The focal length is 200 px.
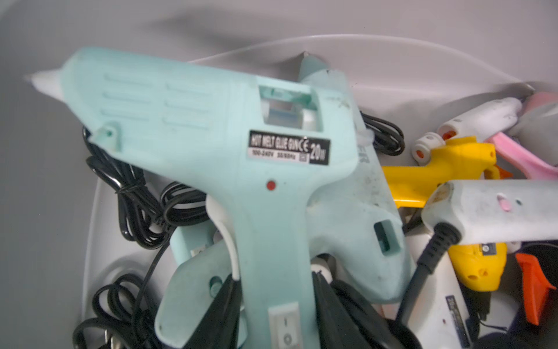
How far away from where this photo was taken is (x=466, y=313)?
0.469ft

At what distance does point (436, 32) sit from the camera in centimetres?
14.4

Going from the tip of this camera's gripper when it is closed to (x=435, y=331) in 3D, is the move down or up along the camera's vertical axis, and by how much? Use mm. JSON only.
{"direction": "down", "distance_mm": 50}

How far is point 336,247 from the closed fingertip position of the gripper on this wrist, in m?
0.04

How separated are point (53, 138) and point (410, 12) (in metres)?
0.24

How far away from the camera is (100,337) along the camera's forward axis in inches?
5.71

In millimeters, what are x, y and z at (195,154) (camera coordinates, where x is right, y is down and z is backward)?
(-25, -5, -62)

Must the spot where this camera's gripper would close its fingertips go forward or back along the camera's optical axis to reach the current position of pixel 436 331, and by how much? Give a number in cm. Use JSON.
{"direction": "forward", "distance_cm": 3.6}

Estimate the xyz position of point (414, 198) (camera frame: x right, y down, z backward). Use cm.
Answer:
(10.5, 1.9, -14.6)

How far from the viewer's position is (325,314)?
70 millimetres

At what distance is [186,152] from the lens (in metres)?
0.06

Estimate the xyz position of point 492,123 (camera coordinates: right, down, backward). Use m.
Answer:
(0.196, -0.040, -0.176)

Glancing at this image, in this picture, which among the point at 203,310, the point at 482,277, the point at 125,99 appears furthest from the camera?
the point at 482,277

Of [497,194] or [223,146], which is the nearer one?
[223,146]

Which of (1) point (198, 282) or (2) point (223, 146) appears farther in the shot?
(1) point (198, 282)

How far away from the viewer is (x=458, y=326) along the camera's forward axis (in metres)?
0.14

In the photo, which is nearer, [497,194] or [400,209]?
[497,194]

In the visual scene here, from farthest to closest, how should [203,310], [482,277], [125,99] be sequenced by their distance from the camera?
[482,277] → [203,310] → [125,99]

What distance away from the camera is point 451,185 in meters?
0.12

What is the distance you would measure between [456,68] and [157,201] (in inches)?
10.85

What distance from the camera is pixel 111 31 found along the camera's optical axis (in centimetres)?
12.0

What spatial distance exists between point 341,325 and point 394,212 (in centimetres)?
7.4

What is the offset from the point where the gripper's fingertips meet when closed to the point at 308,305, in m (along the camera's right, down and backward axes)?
(0.011, -0.009, 0.029)

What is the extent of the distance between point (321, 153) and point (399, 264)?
83 mm

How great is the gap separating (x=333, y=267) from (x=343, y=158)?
7.5cm

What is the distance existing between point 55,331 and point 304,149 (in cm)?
19.6

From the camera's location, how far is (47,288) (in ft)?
0.41
